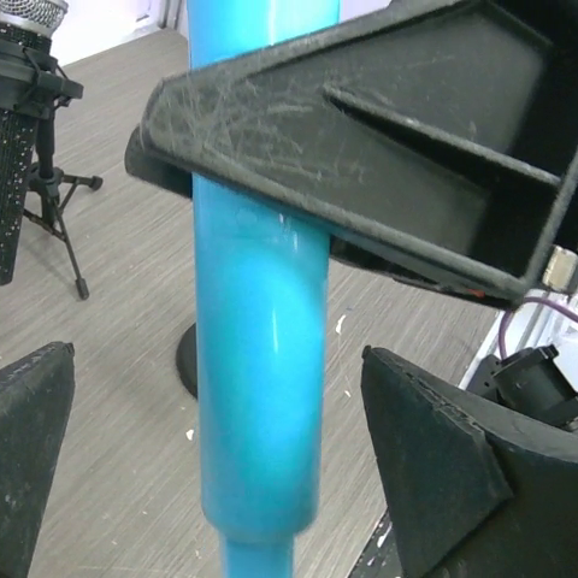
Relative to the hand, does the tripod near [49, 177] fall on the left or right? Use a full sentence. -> Relative to my fingers, the tripod near [49, 177] is on my left.
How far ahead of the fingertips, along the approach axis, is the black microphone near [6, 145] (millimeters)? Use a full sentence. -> The gripper's remaining advance to be level with the black microphone near [6, 145] is 229 mm.
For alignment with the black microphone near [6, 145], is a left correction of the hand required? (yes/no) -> yes
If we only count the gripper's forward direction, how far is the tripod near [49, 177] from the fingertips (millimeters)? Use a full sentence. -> The approach depth from the fingertips to the tripod near [49, 177] is about 339 mm.
